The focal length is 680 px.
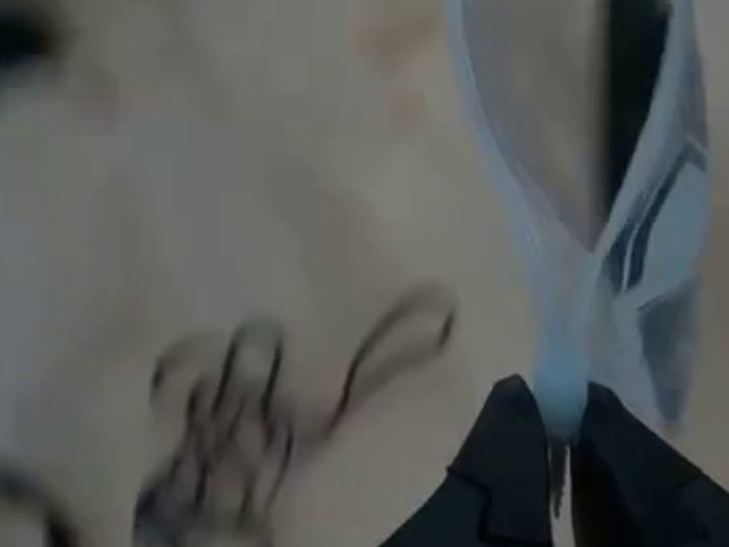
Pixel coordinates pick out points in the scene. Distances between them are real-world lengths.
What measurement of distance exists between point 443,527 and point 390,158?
28.9 cm

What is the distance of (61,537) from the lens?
13.42 inches

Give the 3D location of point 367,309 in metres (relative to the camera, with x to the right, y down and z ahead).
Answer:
(0.002, 0.016, 0.313)

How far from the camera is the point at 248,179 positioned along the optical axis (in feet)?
1.23

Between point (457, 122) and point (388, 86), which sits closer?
point (457, 122)

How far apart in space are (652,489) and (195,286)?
320 mm

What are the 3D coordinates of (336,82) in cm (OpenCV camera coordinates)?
(-1.3, -10.1, 37.2)

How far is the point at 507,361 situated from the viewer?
27.5 centimetres

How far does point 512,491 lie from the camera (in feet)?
0.22

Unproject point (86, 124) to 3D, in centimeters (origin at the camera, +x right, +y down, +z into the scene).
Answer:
(-16.4, -8.9, 44.6)

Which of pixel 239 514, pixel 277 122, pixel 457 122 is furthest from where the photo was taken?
pixel 277 122

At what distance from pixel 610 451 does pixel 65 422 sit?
34.6 cm

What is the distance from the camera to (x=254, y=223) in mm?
361

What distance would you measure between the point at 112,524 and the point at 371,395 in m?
0.14

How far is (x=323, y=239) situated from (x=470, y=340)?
0.09 metres

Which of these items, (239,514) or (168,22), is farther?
(168,22)

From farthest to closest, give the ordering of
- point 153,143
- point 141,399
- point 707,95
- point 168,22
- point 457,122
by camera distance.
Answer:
point 168,22, point 153,143, point 141,399, point 457,122, point 707,95

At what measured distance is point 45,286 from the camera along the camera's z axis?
41.0cm

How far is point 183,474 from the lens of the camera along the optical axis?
32.3 cm

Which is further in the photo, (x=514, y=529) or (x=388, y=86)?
(x=388, y=86)

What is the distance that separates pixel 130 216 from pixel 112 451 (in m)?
0.13

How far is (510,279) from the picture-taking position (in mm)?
287

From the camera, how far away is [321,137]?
0.36 meters
